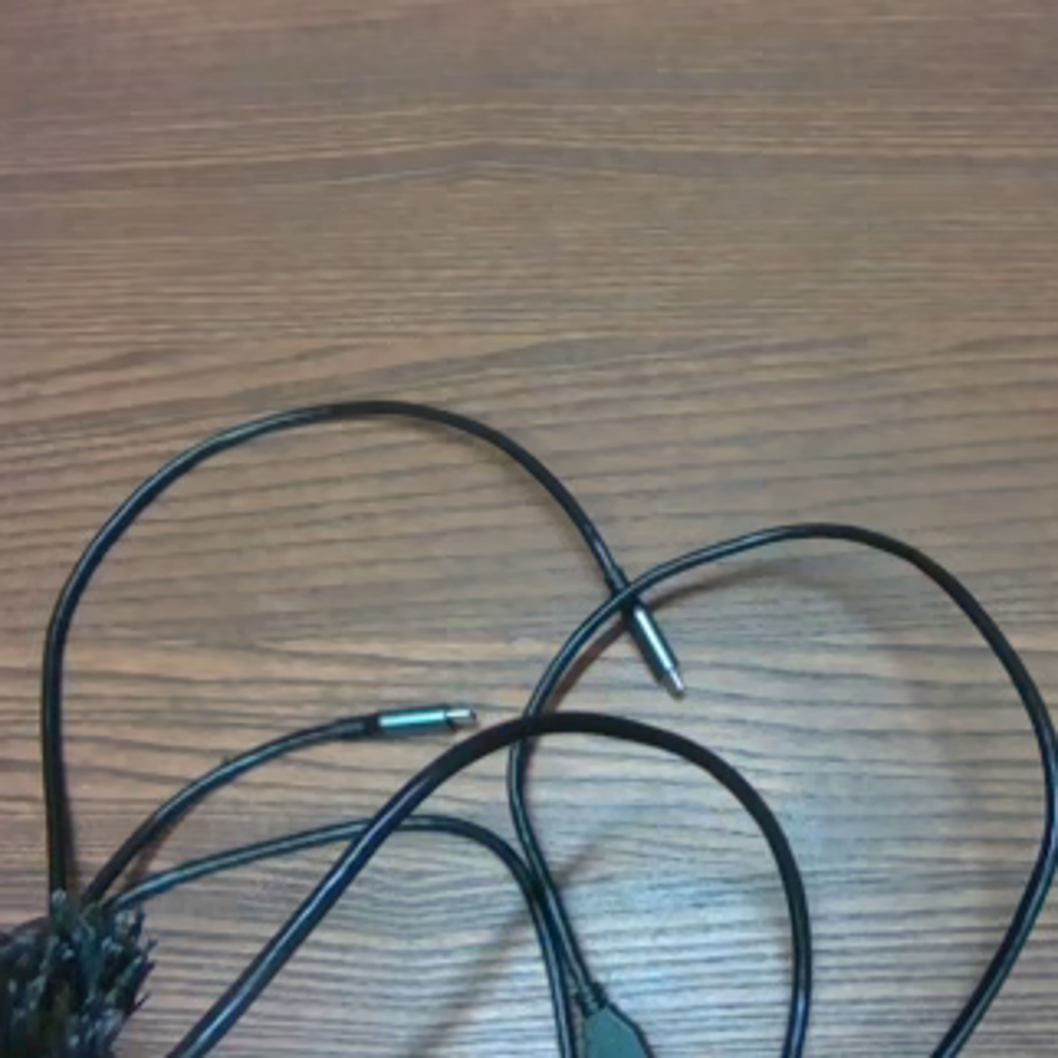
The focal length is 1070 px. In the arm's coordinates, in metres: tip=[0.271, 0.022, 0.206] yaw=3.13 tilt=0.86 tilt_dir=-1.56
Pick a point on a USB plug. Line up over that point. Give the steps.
USB plug: at (616, 1053)
Spot straight below the gripper: (669, 1043)
Offset right in the picture ≈ -0.015 m
Offset up in the picture ≈ -0.002 m
Picture right, in the arm's axes = (cos(yaw), sin(yaw)) = (cos(3.13), sin(3.13)) = (-1.000, 0.012)
Picture up, in the arm's axes = (-sin(yaw), cos(yaw)) = (-0.012, -1.000)
Move = offset right × picture right + offset up × picture up = -0.015 × (-1.000, 0.012) + (-0.002) × (-0.012, -1.000) = (0.015, 0.002) m
Target = tip + move = (0.271, 0.022) + (0.015, 0.002) = (0.286, 0.024) m
Length of the move = √(0.015² + 0.002²) = 0.015 m
Lined up before moving (within 0.02 m)? 0.015 < 0.02, so yes
